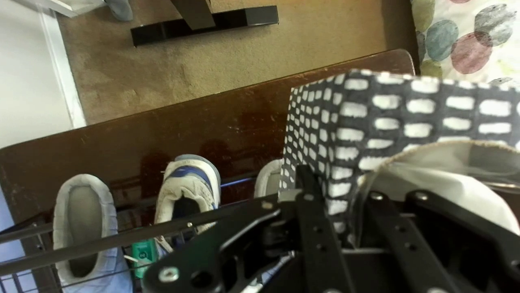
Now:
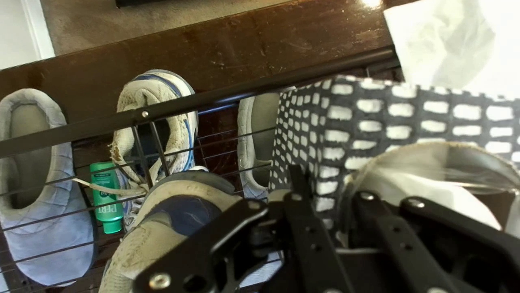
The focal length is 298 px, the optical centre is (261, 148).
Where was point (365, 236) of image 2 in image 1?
on the gripper
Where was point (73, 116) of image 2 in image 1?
[108, 174]
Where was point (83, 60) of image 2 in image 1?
[117, 127]
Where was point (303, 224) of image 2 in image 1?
on the gripper
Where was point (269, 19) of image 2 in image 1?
[278, 89]
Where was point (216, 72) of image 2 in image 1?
[232, 135]
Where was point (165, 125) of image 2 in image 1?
[197, 207]
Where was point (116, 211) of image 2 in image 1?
hidden
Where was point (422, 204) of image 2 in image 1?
on the gripper
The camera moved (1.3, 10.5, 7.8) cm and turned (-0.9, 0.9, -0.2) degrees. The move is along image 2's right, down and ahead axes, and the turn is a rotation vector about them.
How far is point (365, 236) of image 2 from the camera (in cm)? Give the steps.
Match in image 1: it moves with the camera, so can't triangulate
Estimated depth: about 11.2 cm
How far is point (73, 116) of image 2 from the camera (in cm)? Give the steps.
Match in image 1: (108, 174)
Lens distortion: small
Without the rotation = (108, 174) rotated by (0.9, -0.9, 0.2) degrees = (102, 169)
Parallax in y = 169 - 116 = 53 px
Pixels from centre = 169 - 148 = 21 px
Depth = (focal length * move down - pixels from centre * move ahead) / parallax = (298 * 10.5 - 21 * 7.8) / 53 = (3129 - 163.8) / 53 = 2965.2 / 53 = 55.9 cm
